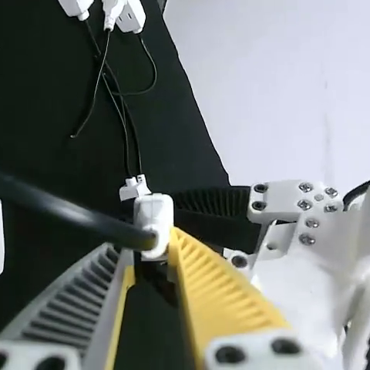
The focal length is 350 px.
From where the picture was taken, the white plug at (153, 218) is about 5 inches away.
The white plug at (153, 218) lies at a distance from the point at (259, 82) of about 32 inches.
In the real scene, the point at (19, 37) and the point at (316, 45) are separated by 30 inches, point to point.
